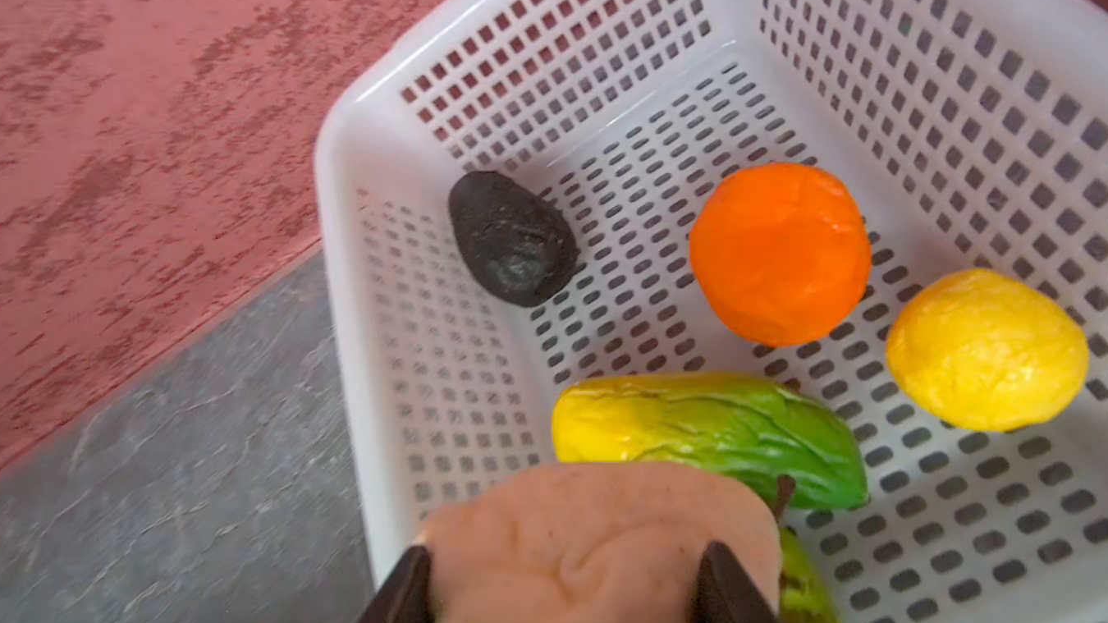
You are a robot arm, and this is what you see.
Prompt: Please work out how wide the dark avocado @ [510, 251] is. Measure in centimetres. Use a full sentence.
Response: In reality, the dark avocado @ [510, 251] is 5.1 centimetres wide.

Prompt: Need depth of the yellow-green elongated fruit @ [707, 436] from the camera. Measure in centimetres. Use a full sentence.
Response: From the lens, the yellow-green elongated fruit @ [707, 436] is about 20.8 centimetres away.

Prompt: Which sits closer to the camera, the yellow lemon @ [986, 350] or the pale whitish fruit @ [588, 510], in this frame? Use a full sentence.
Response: Of the yellow lemon @ [986, 350] and the pale whitish fruit @ [588, 510], the camera is closer to the pale whitish fruit.

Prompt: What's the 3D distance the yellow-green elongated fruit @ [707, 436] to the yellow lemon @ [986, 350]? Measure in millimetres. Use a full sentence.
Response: A straight line from the yellow-green elongated fruit @ [707, 436] to the yellow lemon @ [986, 350] would be 94 millimetres long.

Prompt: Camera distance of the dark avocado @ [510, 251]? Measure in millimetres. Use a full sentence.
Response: Measured from the camera, the dark avocado @ [510, 251] is 274 millimetres away.

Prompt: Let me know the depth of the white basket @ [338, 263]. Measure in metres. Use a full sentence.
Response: The white basket @ [338, 263] appears at a camera distance of 0.249 metres.

